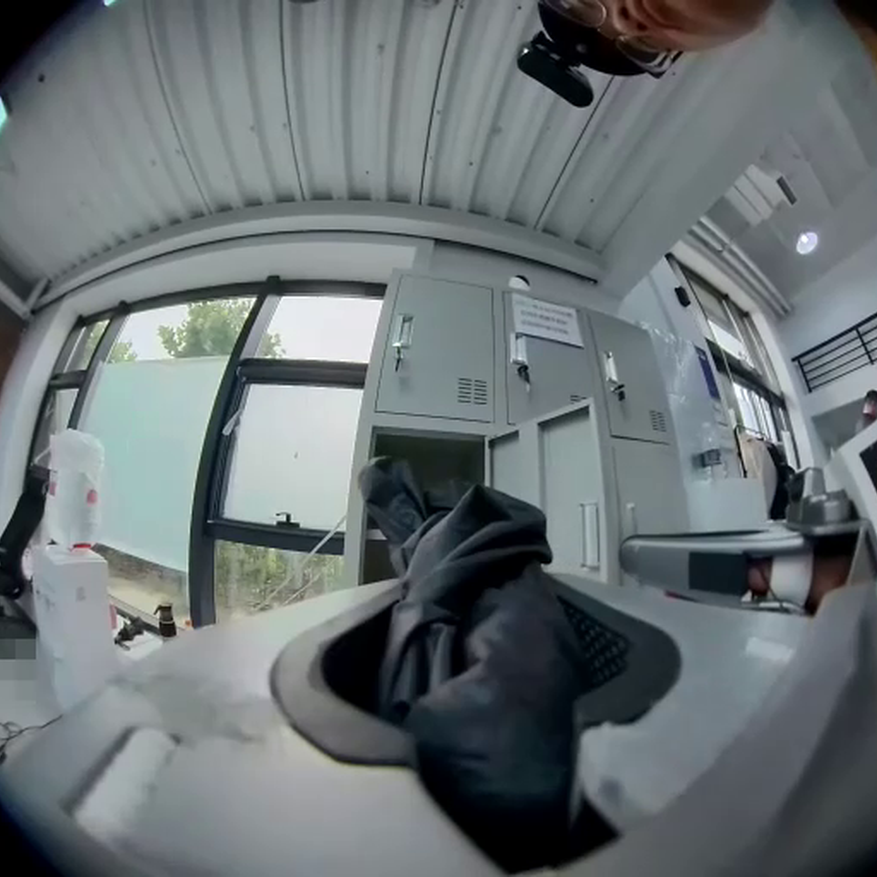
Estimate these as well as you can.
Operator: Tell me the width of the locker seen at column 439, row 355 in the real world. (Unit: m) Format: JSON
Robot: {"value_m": 0.250}
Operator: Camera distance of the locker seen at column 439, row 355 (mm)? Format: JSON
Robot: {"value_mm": 576}
